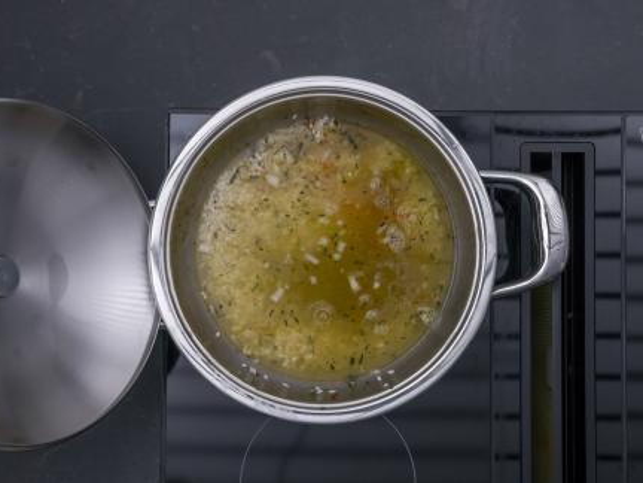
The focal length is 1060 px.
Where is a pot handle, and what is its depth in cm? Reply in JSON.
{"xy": [545, 228], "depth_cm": 81.2}
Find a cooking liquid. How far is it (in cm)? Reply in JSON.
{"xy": [325, 249], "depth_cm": 85.0}
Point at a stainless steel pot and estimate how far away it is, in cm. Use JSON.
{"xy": [465, 260], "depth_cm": 84.3}
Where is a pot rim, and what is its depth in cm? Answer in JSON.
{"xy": [465, 315], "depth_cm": 81.7}
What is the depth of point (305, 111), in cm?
84.0
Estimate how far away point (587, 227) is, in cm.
88.7
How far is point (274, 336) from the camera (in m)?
0.854
